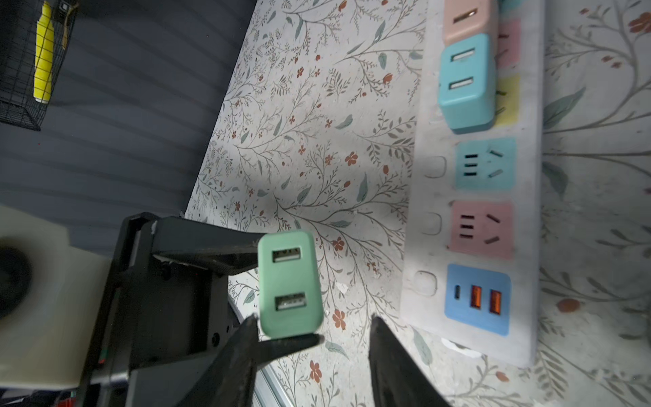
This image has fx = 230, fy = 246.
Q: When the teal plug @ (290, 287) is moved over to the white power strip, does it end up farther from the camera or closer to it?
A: Farther
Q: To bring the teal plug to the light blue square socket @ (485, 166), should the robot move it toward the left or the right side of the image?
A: Right
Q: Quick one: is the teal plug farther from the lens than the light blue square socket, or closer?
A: Closer
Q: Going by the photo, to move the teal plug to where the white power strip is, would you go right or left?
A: Right
